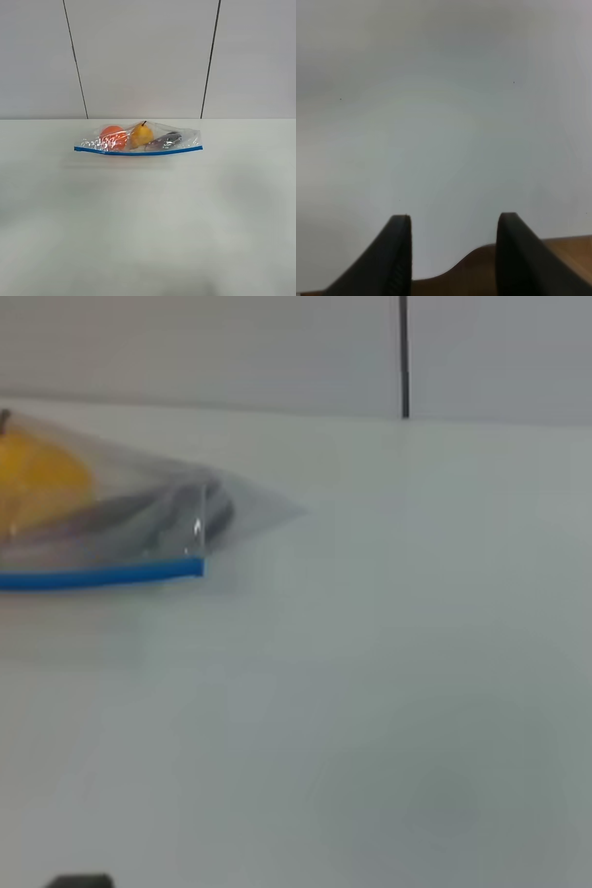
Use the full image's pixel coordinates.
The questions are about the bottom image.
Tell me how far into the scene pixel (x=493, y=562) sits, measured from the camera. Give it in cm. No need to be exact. Maybe 67 cm.
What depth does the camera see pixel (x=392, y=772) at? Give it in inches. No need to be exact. Estimated at 22 in.
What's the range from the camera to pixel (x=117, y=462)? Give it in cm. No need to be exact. 76 cm or so.
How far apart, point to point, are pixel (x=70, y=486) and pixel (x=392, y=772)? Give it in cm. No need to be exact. It comes to 25 cm.
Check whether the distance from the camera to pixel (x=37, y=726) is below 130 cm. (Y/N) Y
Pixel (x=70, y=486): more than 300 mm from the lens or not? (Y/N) Y
